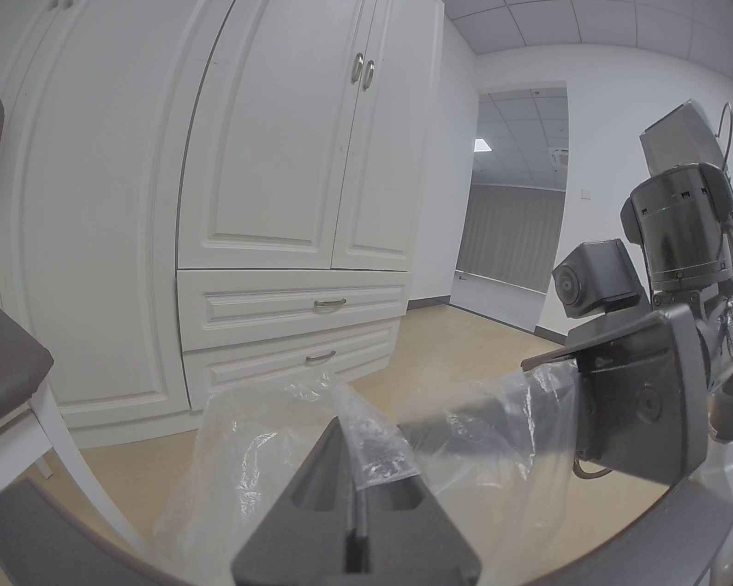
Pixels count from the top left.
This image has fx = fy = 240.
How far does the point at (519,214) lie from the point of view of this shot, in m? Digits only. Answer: 5.38
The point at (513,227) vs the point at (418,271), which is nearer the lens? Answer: point at (418,271)
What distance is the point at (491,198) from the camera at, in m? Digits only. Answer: 5.66
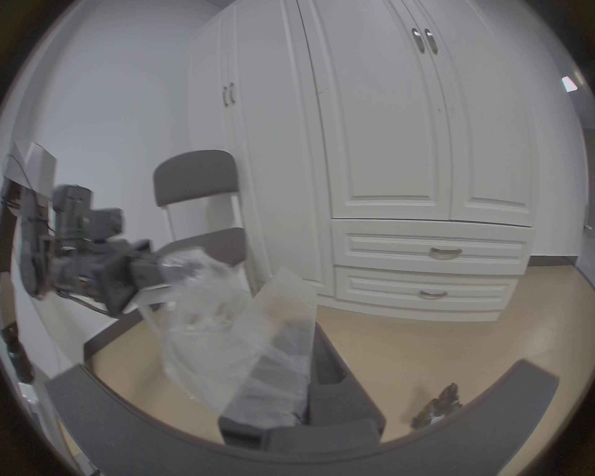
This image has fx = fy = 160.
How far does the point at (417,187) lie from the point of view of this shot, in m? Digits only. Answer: 0.41
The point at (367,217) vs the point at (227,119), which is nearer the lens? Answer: point at (367,217)
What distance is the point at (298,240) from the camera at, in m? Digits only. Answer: 0.67
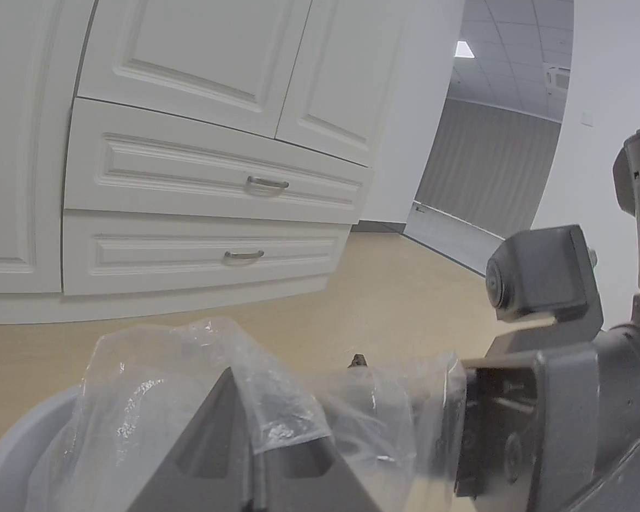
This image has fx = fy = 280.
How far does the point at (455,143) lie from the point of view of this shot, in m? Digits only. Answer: 5.68
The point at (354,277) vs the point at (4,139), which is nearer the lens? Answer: point at (4,139)
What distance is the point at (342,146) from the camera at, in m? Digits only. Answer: 0.74
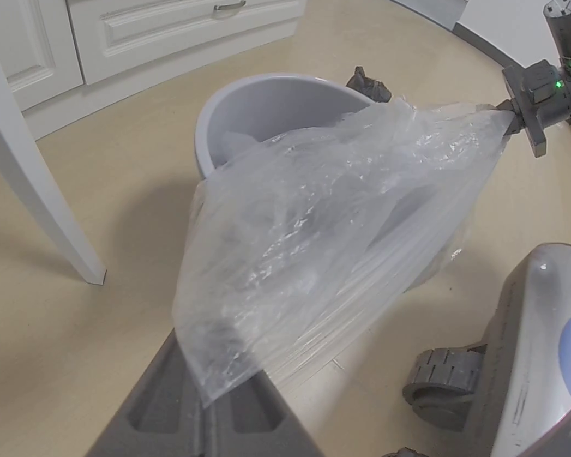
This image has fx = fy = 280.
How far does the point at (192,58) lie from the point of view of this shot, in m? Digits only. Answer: 0.60
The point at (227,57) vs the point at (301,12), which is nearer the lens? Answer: point at (227,57)
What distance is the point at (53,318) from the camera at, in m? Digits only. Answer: 0.30
